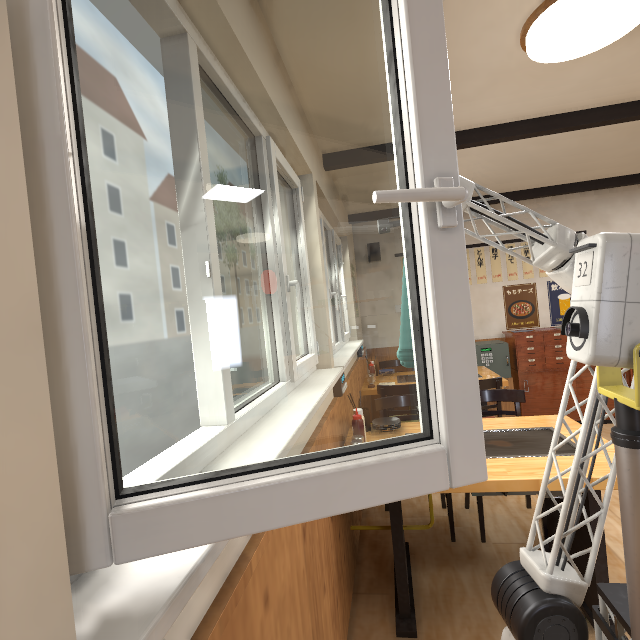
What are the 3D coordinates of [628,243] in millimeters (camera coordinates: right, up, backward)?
(476, 118, -607)

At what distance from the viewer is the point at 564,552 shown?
83.7 centimetres

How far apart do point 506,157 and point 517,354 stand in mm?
2088

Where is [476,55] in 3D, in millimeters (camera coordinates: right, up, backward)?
(692, 1169, -1740)

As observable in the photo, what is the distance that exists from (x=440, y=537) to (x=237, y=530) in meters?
2.36

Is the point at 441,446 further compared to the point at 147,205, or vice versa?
the point at 147,205

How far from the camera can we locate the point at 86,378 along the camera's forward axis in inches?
17.42

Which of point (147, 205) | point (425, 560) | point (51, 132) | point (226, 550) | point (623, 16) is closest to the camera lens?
point (51, 132)

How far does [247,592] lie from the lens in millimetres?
747

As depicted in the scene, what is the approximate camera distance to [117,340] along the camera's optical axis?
10.086 ft

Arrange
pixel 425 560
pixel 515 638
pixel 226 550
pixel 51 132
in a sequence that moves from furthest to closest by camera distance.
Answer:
1. pixel 425 560
2. pixel 515 638
3. pixel 226 550
4. pixel 51 132

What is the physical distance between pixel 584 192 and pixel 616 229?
53.6 cm

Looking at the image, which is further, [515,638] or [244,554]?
[515,638]

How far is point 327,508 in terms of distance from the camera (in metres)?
0.51

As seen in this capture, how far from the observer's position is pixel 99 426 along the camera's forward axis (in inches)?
17.79

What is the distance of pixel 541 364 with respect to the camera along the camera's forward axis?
4.15m

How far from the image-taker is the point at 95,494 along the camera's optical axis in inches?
17.46

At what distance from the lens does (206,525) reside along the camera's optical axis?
472 mm

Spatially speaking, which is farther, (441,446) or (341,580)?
(341,580)

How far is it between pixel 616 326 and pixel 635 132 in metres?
3.15

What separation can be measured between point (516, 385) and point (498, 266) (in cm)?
136.6

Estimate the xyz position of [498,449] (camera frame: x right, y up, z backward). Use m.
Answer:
(0.841, -0.610, -1.854)

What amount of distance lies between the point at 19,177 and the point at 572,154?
12.449ft
